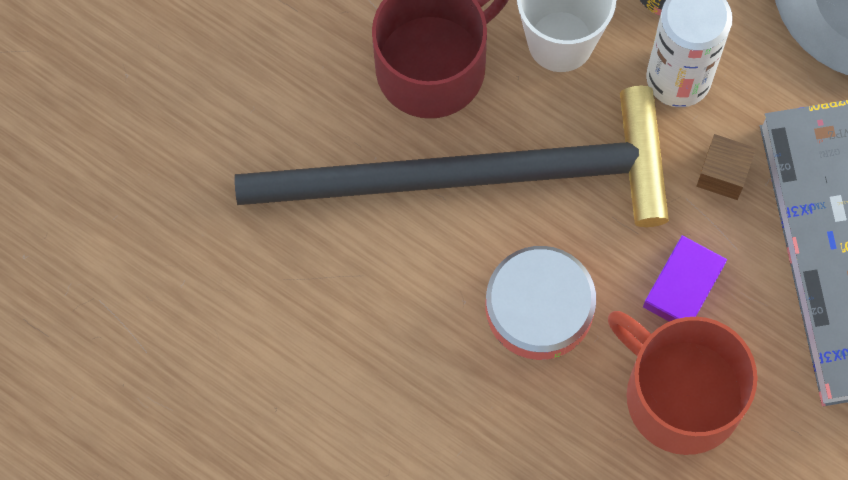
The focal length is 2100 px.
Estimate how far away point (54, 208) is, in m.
1.682
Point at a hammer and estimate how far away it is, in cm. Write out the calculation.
Pixel: (490, 169)
Edge pixels: (239, 204), (660, 154)
Size in the image = √((660 - 239)² + (204 - 154)²) = 424 px
True size ≈ 33.6 cm
Depth = focal length · true size / size in the image = 2100 · 33.6 / 424 = 166.4 cm
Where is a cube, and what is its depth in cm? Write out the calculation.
Pixel: (726, 167)
Edge pixels: (717, 193), (734, 141)
Size in the image = √((734 - 717)² + (193 - 141)²) = 55 px
True size ≈ 4.4 cm
Depth = focal length · true size / size in the image = 2100 · 4.4 / 55 = 168.0 cm
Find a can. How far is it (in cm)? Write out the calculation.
Pixel: (540, 302)
Edge pixels: (541, 246), (541, 359)
Size in the image = 359 - 246 = 113 px
True size ≈ 8.8 cm
Depth = focal length · true size / size in the image = 2100 · 8.8 / 113 = 163.5 cm
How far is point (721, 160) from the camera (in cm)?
165.0
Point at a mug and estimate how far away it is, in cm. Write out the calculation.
Pixel: (687, 381)
Edge pixels: (676, 319), (706, 451)
Size in the image = √((706 - 676)² + (451 - 319)²) = 135 px
True size ≈ 10.3 cm
Depth = focal length · true size / size in the image = 2100 · 10.3 / 135 = 160.2 cm
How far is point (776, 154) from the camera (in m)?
1.656
